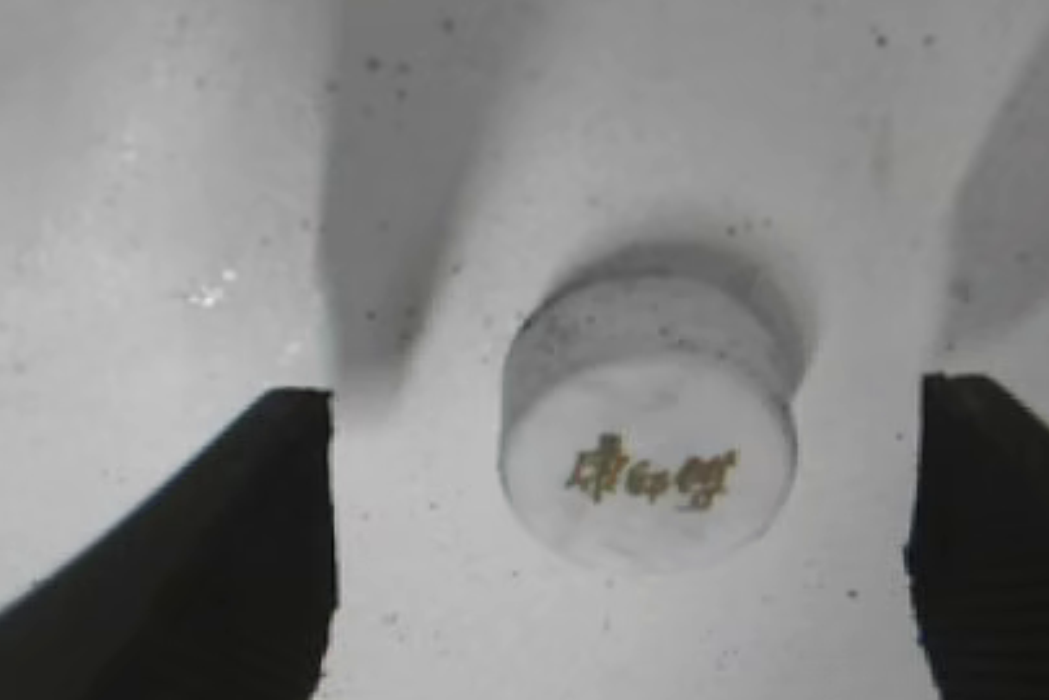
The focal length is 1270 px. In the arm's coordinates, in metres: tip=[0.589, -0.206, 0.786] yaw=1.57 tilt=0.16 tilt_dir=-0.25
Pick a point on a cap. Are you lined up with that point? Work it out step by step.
Cap: at (648, 426)
Going straight down, the gripper lands at: (631, 476)
Offset right in the image: about 0.002 m
Offset up in the image: about 0.007 m
Image right, in the arm's axes = (cos(yaw), sin(yaw)) = (cos(1.57), sin(1.57)) = (0.001, 1.000)
Image up, in the arm's axes = (-sin(yaw), cos(yaw)) = (-1.000, 0.001)
Move = offset right * image right + offset up * image up = 0.002 * (0.001, 1.000) + 0.007 * (-1.000, 0.001) = (-0.007, 0.002) m
Goal = tip + move = (0.589, -0.206) + (-0.007, 0.002) = (0.582, -0.204) m
Distance to move = sqrt((-0.007)^2 + 0.002^2) = 0.007 m
Lined up (within 0.02 m)? 0.007 < 0.02, so yes
